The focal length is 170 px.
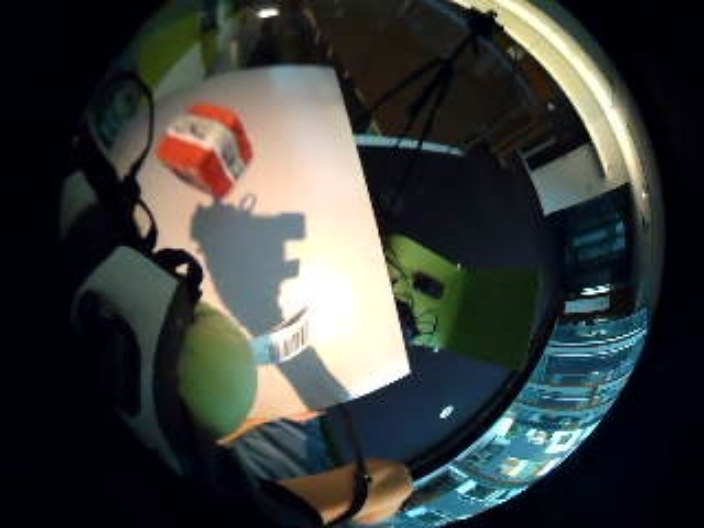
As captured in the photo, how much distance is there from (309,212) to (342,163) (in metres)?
0.120

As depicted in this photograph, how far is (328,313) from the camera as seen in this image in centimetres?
24.4

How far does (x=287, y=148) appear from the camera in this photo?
257mm

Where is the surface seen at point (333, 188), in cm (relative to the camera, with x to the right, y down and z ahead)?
(-4.2, -11.6, 27.7)

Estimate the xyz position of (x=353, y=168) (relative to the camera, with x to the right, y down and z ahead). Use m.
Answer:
(-0.008, -0.166, 0.298)

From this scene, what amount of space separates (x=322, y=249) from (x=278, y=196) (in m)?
0.112

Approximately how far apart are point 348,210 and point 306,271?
125mm

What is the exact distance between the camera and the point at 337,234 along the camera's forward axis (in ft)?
0.876

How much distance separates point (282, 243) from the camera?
0.235m

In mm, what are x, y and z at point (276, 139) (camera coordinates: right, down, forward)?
(-152, -215, 251)

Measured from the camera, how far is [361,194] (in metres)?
0.295

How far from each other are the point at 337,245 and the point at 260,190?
6.14 inches

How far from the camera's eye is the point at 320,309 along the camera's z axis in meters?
0.240

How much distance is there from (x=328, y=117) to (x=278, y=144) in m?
0.137

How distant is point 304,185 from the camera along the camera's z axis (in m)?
0.260

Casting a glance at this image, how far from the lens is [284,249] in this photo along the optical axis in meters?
0.234

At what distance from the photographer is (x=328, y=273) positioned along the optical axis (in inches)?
9.96

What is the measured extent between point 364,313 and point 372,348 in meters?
0.067
